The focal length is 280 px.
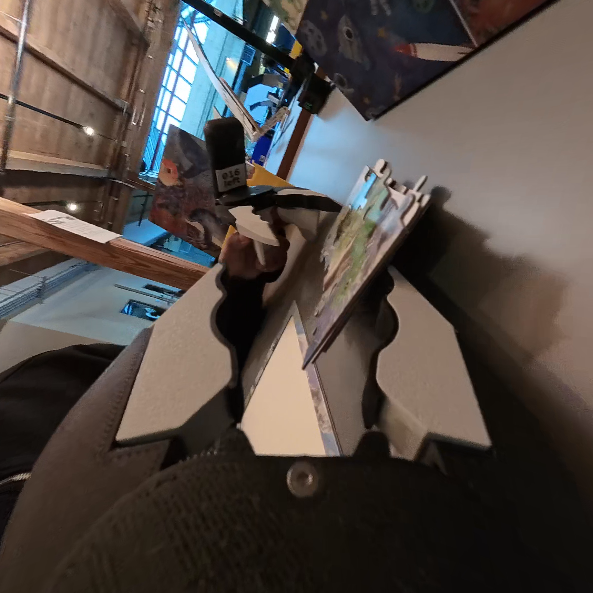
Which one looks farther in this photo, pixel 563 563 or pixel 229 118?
pixel 229 118

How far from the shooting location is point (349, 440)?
0.167 metres

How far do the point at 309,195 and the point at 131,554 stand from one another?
304mm

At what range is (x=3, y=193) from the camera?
3.288 meters

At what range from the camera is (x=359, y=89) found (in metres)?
0.264

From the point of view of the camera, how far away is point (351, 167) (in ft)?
1.029

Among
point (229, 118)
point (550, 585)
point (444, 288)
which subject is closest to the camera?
point (550, 585)

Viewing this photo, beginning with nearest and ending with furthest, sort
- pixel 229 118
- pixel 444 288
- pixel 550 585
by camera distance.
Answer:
pixel 550 585, pixel 444 288, pixel 229 118

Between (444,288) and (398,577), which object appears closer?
(398,577)

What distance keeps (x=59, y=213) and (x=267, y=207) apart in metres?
2.242

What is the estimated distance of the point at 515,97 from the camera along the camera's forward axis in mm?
128

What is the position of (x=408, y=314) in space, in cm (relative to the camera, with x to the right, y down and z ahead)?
(3.9, 0.6, 9.5)

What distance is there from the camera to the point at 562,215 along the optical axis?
95 mm

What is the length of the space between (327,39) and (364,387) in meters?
0.295

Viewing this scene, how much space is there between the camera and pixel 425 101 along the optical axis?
8.09 inches

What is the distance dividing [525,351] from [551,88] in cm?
11.4

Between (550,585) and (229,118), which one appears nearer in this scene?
(550,585)

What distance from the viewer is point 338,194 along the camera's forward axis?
0.326 m

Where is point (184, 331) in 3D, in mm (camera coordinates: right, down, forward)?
(-35, 11, 90)

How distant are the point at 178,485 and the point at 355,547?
0.101 feet

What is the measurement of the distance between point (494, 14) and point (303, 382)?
27.5 cm

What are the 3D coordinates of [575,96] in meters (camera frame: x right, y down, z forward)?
(0.110, -0.078, 0.102)

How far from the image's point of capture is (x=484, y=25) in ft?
0.491
